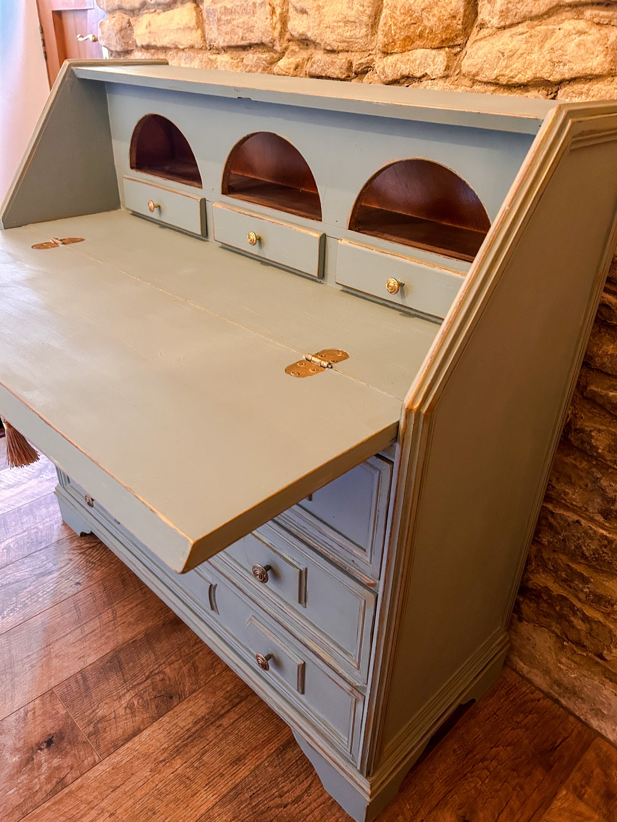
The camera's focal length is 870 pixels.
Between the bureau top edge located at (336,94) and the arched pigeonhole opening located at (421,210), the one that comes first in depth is the bureau top edge.
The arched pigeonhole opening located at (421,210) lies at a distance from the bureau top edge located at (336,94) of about 0.28 metres.
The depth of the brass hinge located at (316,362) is 1.08 metres.
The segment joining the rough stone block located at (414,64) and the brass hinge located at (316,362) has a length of 0.58 metres.
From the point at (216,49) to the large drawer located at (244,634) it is 1.09 metres.
